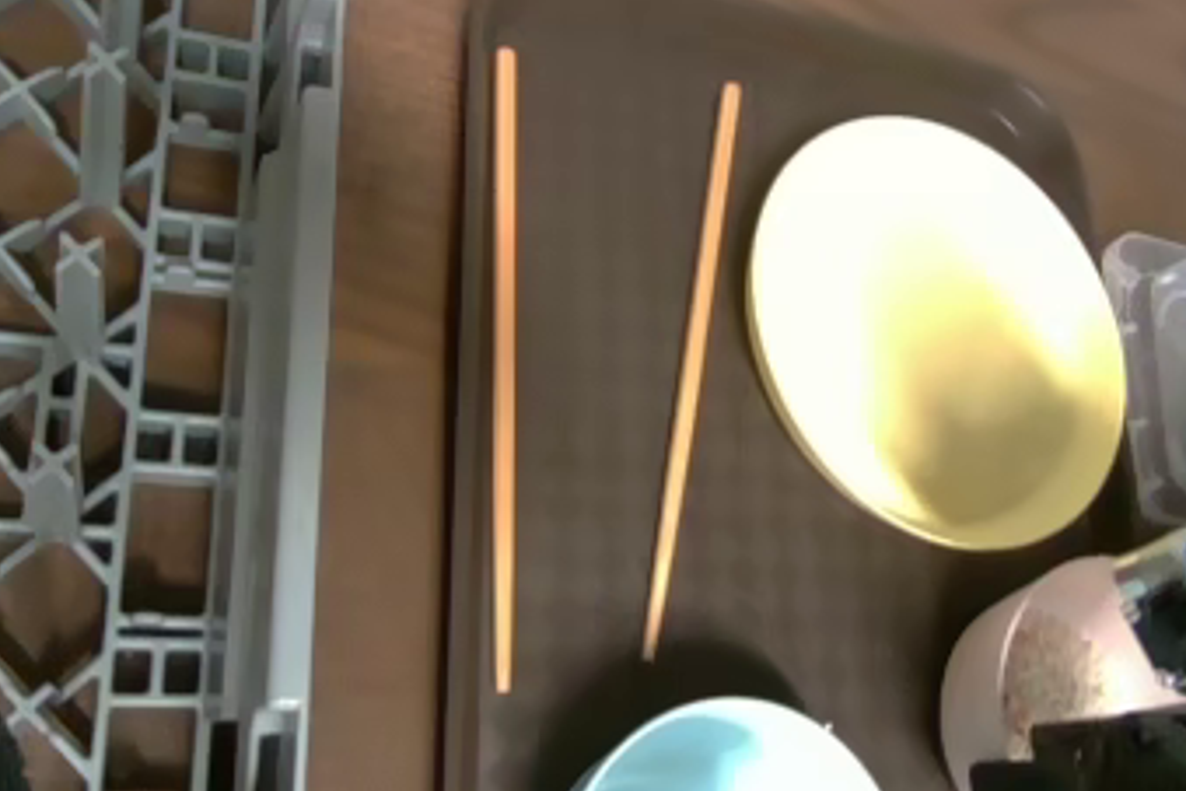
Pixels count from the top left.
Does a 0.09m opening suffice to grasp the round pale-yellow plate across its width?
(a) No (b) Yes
(a)
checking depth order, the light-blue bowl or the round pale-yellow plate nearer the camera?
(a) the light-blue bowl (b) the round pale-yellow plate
(a)
